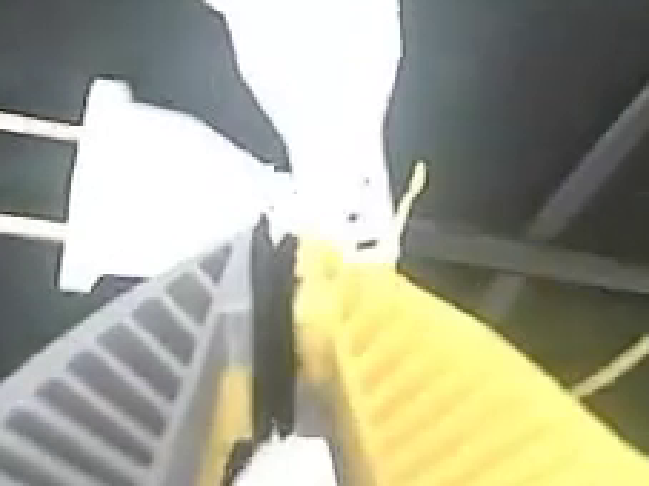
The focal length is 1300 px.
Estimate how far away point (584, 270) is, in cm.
15.7
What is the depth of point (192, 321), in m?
0.11
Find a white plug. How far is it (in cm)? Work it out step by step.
Position in the image: (310, 18)
Endpoints: (233, 39), (401, 45)
Size in the image = sqrt((401 - 233)**2 + (45 - 39)**2) = 168 px
Real size ~ 1.9 cm
Depth = focal length * real size / size in the image = 1300 * 1.9 / 168 = 14.7 cm
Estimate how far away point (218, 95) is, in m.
0.15
